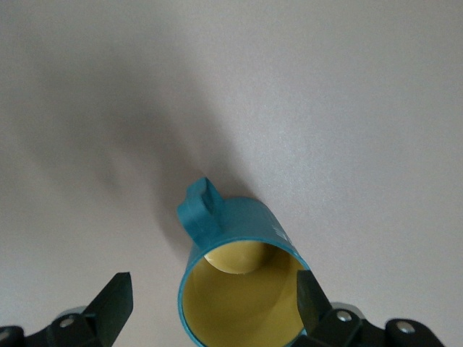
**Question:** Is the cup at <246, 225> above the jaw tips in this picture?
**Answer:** Yes.

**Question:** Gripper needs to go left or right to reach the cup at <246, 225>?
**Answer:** Going by the photo, right.

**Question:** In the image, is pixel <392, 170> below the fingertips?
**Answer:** No.

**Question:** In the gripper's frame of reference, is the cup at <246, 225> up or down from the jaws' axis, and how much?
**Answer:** Shift 2.7 cm up.

